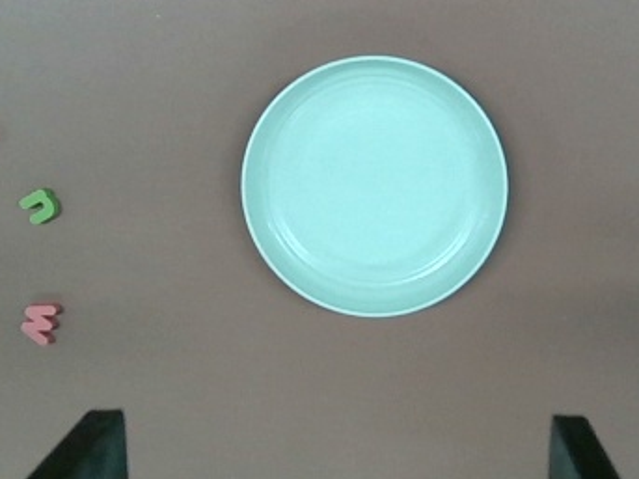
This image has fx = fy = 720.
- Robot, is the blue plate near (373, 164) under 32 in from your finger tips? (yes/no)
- yes
